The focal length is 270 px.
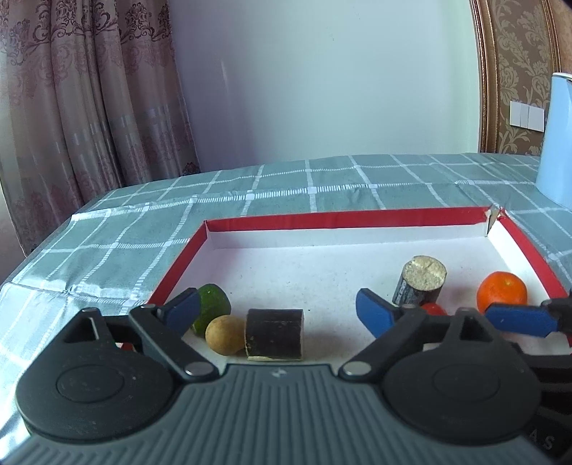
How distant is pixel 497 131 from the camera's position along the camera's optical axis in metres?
0.676

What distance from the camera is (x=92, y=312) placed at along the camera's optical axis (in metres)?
0.080

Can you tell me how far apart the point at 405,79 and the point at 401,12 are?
277 millimetres

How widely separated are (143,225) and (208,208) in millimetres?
102

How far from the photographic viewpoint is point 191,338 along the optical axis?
18.3 cm

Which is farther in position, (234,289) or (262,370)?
(234,289)

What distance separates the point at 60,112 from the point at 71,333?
0.840 m

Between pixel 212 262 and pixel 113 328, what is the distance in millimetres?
184

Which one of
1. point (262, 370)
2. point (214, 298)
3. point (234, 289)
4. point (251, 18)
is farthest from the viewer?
point (251, 18)

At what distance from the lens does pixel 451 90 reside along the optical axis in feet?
2.499

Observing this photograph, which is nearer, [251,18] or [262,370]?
[262,370]

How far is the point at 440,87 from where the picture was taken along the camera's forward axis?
775 millimetres

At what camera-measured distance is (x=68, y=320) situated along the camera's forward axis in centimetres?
19.9

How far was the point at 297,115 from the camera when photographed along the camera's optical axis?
3.282 feet

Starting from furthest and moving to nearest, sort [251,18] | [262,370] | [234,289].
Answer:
[251,18] → [234,289] → [262,370]

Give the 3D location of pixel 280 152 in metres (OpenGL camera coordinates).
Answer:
(-0.022, 0.336, -1.100)

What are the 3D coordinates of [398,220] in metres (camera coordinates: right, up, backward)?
(0.110, 0.011, -0.249)

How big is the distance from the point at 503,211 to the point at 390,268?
15.0 cm

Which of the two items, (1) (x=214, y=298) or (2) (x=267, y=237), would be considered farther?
(2) (x=267, y=237)

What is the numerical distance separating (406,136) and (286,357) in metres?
1.007

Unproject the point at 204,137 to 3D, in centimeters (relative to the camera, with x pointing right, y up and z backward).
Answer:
(-37.5, 43.8, -114.6)

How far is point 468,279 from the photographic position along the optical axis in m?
0.197

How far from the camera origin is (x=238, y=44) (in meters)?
0.888
